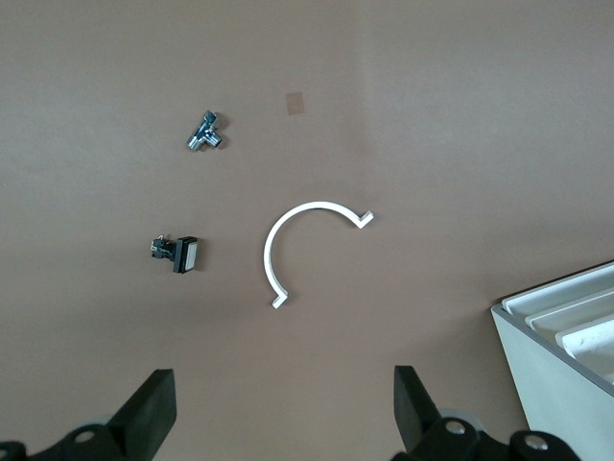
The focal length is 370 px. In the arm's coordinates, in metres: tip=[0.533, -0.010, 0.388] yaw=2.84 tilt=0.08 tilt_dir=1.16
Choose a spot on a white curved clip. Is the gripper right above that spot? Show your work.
White curved clip: at (361, 221)
Where the gripper would land: (305, 231)
Offset right in the picture ≈ 0.081 m
Offset up in the picture ≈ 0.016 m
Picture right, in the arm's axes = (cos(yaw), sin(yaw)) = (cos(2.84), sin(2.84)) = (-0.955, 0.297)
Picture up, in the arm's axes = (-sin(yaw), cos(yaw)) = (-0.297, -0.955)
Move = offset right × picture right + offset up × picture up = 0.081 × (-0.955, 0.297) + 0.016 × (-0.297, -0.955) = (-0.082, 0.009) m
Target = tip + move = (0.533, -0.010) + (-0.082, 0.009) = (0.451, -0.001) m
Distance to move = √((-0.082)² + 0.009²) = 0.082 m
Lined up (within 0.02 m)? 0.082 ≥ 0.02, so no
